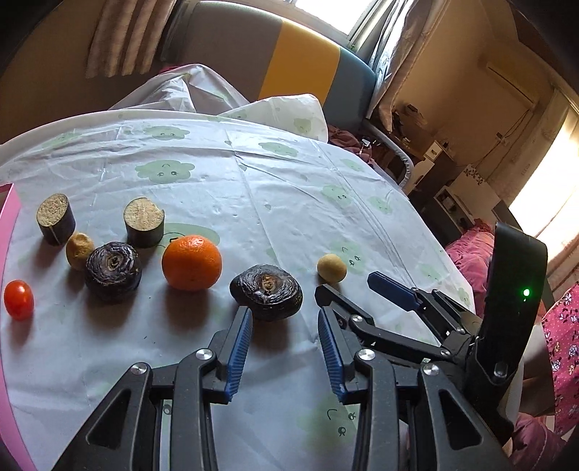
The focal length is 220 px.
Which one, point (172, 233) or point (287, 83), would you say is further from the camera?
point (287, 83)

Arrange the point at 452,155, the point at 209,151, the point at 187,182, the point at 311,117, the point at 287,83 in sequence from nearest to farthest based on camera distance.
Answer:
1. the point at 187,182
2. the point at 209,151
3. the point at 311,117
4. the point at 287,83
5. the point at 452,155

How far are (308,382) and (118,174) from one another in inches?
10.33

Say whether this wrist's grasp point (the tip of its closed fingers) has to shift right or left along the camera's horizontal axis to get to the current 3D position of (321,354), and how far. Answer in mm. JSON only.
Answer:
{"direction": "right", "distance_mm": 29}

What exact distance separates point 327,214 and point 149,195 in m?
0.209

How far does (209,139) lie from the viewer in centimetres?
27.4

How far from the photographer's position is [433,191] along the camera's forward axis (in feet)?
6.520

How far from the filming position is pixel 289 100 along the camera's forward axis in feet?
1.629

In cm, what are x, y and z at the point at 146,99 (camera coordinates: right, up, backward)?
(-36.3, 40.5, -39.7)

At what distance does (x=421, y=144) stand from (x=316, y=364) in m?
2.010

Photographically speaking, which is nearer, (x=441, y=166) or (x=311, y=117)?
(x=311, y=117)

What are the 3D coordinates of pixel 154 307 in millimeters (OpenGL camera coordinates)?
(-87, -37, -129)

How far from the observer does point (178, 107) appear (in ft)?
1.219

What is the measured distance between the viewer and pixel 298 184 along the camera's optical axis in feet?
0.959

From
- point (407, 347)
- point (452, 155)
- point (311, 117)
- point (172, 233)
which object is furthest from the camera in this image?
point (452, 155)

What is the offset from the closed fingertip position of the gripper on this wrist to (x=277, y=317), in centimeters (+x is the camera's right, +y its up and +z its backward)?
(-0.5, -0.8, -1.3)

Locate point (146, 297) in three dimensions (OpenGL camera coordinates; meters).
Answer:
(-0.095, -0.031, -0.130)

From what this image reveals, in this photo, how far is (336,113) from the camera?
1.056m

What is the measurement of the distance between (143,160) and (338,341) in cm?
25.9

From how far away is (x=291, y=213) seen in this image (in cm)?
24.8

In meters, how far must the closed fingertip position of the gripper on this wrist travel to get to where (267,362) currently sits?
0.042

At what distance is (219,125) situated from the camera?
314 mm

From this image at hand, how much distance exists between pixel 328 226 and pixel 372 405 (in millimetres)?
225

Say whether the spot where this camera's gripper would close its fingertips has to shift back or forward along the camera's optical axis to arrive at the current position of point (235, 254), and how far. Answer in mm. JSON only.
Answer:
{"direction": "forward", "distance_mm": 54}

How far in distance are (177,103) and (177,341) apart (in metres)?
0.487

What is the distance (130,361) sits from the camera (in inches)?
3.94

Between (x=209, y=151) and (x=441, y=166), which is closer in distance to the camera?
(x=209, y=151)
